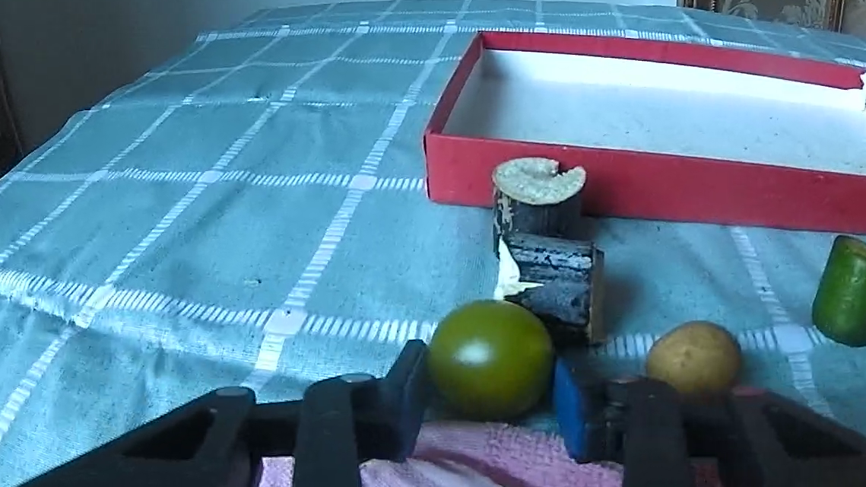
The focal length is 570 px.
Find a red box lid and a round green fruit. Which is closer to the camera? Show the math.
Red box lid: pixel (662, 191), depth ≈ 23.9 cm
Round green fruit: pixel (491, 358), depth ≈ 13.8 cm
Compare the depths: 13.8 < 23.9
Closer: round green fruit
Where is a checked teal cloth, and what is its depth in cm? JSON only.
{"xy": [168, 206], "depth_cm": 26.0}
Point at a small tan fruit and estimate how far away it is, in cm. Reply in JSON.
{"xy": [693, 358], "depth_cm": 15.0}
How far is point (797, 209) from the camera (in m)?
0.235
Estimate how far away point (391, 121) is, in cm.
35.0
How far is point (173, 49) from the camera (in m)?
0.824
